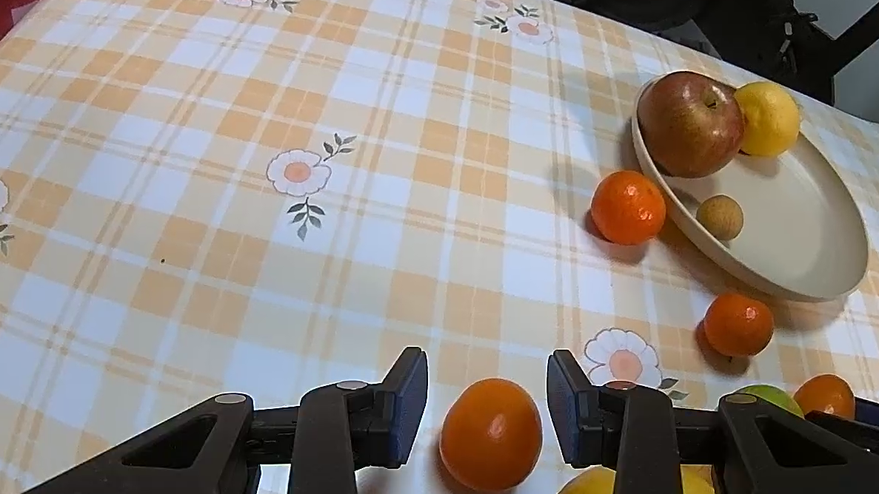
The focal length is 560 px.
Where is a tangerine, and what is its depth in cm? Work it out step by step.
Position in the image: (629, 205)
Opposite edges: (607, 176), (647, 240)
Apparent size = √((647 - 607)² + (240 - 176)²) = 75 px
Actual size ≈ 3.8 cm
Depth = focal length × actual size / apparent size = 560 × 3.8 / 75 = 28.4 cm
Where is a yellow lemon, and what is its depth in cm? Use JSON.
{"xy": [769, 109], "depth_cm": 34.1}
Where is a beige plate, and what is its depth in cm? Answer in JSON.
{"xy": [801, 245], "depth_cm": 33.5}
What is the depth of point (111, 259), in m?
0.198
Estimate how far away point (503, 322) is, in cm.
24.0
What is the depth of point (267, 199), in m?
0.242
